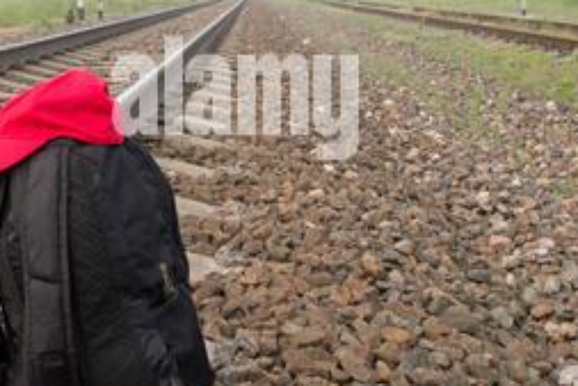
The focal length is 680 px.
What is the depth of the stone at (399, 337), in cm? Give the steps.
Endpoints: (381, 332), (413, 339)
True span ≈ 10.2 cm
Span in the image = √((413 − 381)² + (339 − 332)²) = 33 px
Depth = focal length × true span / span in the image = 680 × 10.2 / 33 = 210.2 cm
